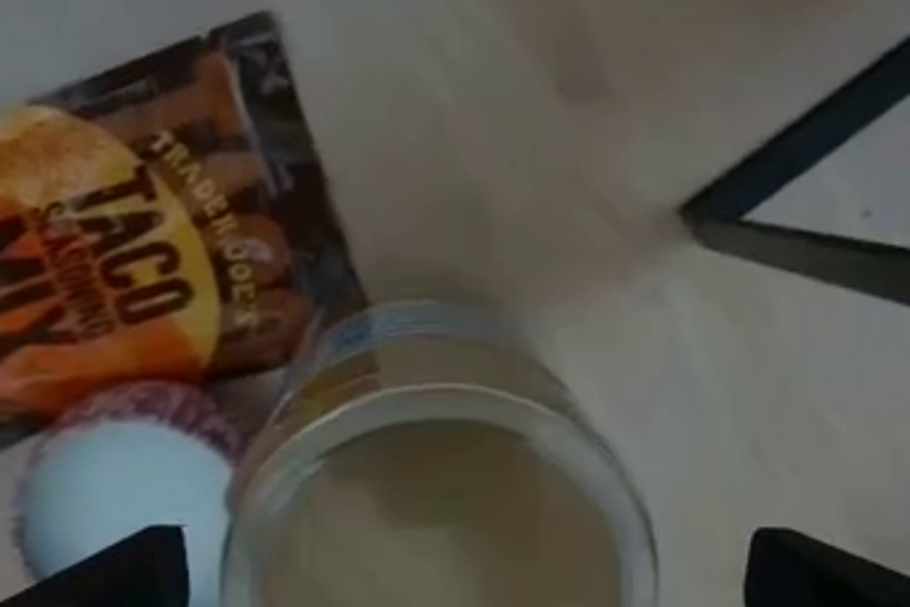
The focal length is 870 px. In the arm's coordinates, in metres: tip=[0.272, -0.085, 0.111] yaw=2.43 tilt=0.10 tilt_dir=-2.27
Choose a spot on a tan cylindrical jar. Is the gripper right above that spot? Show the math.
Tan cylindrical jar: pixel (435, 531)
Where the gripper would land: (468, 543)
Error right in the picture ≈ -0.004 m
Error up in the picture ≈ 0.002 m
Picture right, in the arm's axes = (cos(yaw), sin(yaw)) = (cos(2.43), sin(2.43)) = (-0.757, 0.653)
Picture up, in the arm's axes = (-sin(yaw), cos(yaw)) = (-0.653, -0.757)
Move = error right × picture right + error up × picture up = -0.004 × (-0.757, 0.653) + 0.002 × (-0.653, -0.757) = (0.002, -0.004) m
Goal = tip + move = (0.272, -0.085) + (0.002, -0.004) = (0.274, -0.089) m
Distance to move = √(0.002² + (-0.004)²) = 0.004 m
Lined up (within 0.02 m)? 0.004 < 0.02, so yes
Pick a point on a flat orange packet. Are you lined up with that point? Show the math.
Flat orange packet: pixel (49, 238)
Where the gripper would land: (468, 543)
Error right in the picture ≈ -0.090 m
Error up in the picture ≈ 0.034 m
Picture right, in the arm's axes = (cos(yaw), sin(yaw)) = (cos(2.43), sin(2.43)) = (-0.757, 0.653)
Picture up, in the arm's axes = (-sin(yaw), cos(yaw)) = (-0.653, -0.757)
Move = error right × picture right + error up × picture up = -0.090 × (-0.757, 0.653) + 0.034 × (-0.653, -0.757) = (0.046, -0.085) m
Goal = tip + move = (0.272, -0.085) + (0.046, -0.085) = (0.318, -0.170) m
Distance to move = √(0.046² + (-0.085)²) = 0.097 m
Lined up (within 0.02 m)? 0.097 ≥ 0.02, so no
